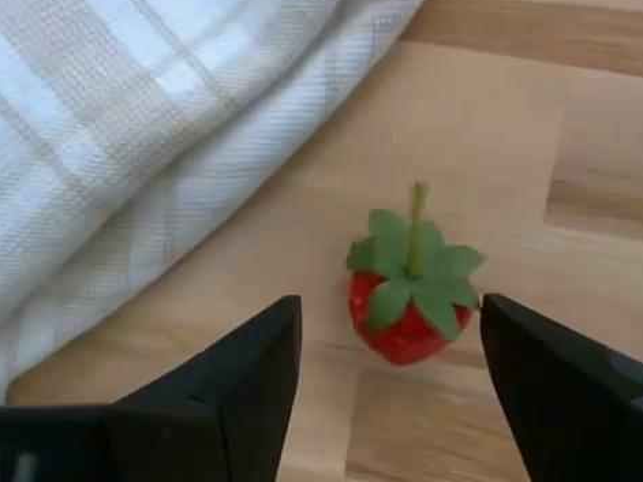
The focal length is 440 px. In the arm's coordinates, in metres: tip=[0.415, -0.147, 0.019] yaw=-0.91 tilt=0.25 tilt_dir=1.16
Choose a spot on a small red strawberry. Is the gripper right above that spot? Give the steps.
Small red strawberry: pixel (415, 299)
Going straight down, the gripper lands at: (399, 312)
Error right in the picture ~ 0.004 m
Error up in the picture ~ 0.003 m
Picture right, in the arm's axes = (cos(yaw), sin(yaw)) = (cos(-0.91), sin(-0.91)) = (0.614, -0.790)
Picture up, in the arm's axes = (-sin(yaw), cos(yaw)) = (0.790, 0.614)
Move = error right * picture right + error up * picture up = 0.004 * (0.614, -0.790) + 0.003 * (0.790, 0.614) = (0.005, -0.001) m
Goal = tip + move = (0.415, -0.147) + (0.005, -0.001) = (0.420, -0.148) m
Distance to move = sqrt(0.005**2 + (-0.001)**2) = 0.005 m
Lined up (within 0.02 m)? 0.005 < 0.02, so yes
